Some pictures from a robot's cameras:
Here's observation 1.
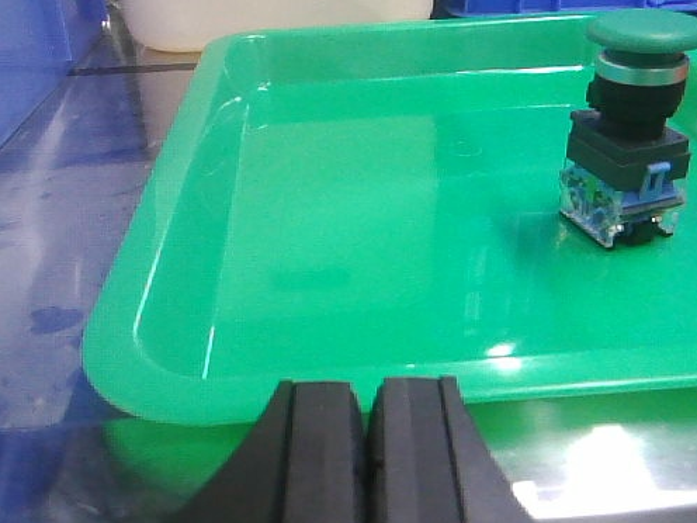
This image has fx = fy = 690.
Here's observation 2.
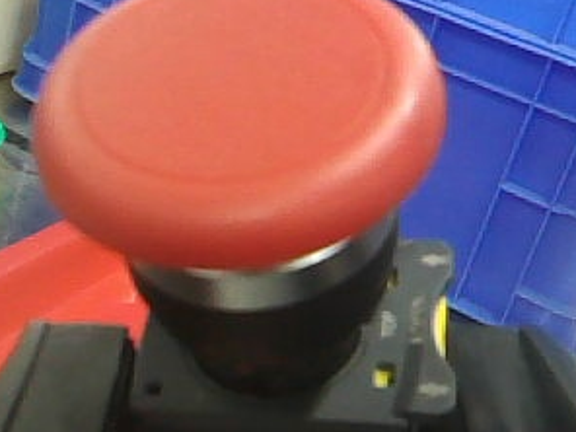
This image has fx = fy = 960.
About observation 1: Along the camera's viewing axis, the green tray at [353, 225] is 28 centimeters out.
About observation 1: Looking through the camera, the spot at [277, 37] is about 41 centimeters away.
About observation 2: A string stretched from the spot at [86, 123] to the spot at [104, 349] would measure 4 centimeters.
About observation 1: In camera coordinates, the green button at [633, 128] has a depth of 23 centimeters.
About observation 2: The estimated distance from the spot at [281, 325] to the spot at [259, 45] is 3 centimeters.
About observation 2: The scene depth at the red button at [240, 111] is 8 centimeters.
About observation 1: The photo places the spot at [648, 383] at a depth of 16 centimeters.
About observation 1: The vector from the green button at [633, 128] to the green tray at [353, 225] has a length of 11 centimeters.
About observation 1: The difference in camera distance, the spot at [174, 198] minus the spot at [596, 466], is 8 centimeters.
